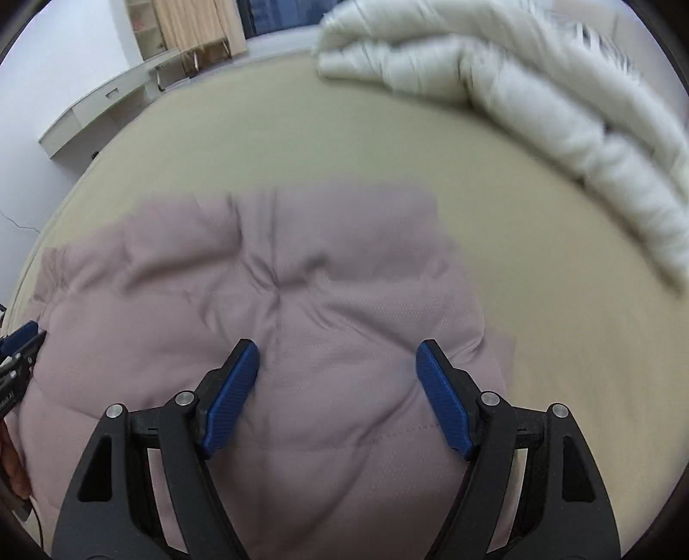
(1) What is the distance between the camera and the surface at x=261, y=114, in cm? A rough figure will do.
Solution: 43 cm
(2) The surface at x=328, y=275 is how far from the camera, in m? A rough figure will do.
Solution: 0.15 m
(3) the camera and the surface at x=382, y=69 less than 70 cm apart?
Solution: yes
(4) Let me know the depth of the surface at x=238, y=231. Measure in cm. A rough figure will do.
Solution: 16 cm
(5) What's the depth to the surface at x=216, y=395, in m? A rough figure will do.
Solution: 0.07 m
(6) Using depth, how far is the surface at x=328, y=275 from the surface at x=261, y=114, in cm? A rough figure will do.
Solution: 45 cm
